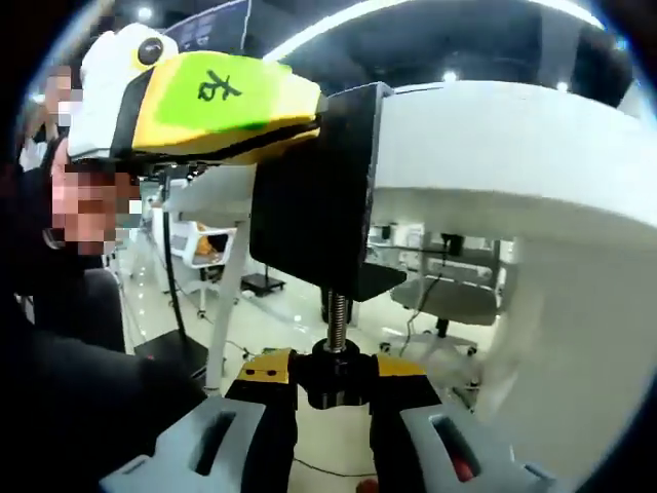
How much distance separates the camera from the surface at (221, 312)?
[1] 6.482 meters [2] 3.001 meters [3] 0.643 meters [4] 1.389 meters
[3] 0.643 meters
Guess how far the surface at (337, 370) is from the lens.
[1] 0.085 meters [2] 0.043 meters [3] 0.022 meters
[1] 0.085 meters
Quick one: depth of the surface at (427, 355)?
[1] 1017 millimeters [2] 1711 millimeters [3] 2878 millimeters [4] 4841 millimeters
[1] 1017 millimeters
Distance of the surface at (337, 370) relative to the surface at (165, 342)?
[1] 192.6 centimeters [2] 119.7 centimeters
[2] 119.7 centimeters
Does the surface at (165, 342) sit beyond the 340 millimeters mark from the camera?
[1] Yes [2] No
[1] Yes
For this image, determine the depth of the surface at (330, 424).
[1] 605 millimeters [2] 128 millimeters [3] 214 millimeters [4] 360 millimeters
[1] 605 millimeters
